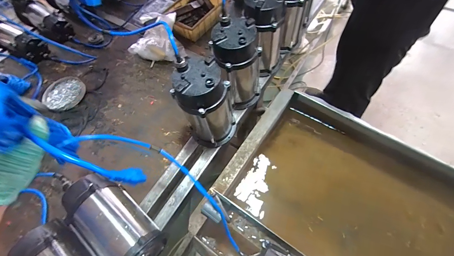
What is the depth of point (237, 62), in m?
0.57
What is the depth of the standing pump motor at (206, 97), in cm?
58.5
